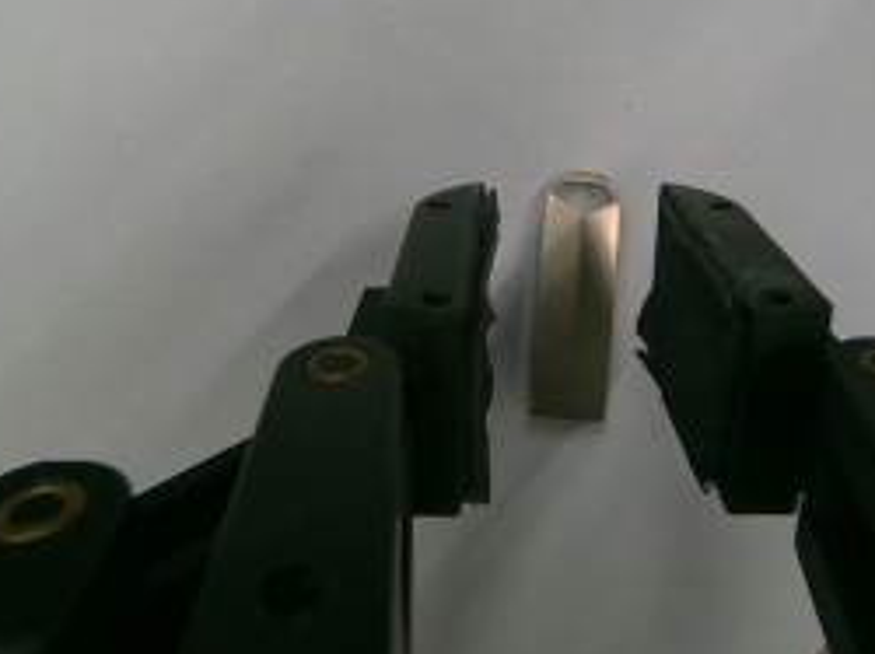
Judging from the image, the small silver metal USB stick is about 1.5 inches long.
The width across the small silver metal USB stick works out to 0.5 inches.
From where the picture was taken, the small silver metal USB stick is about 4.6 inches away.
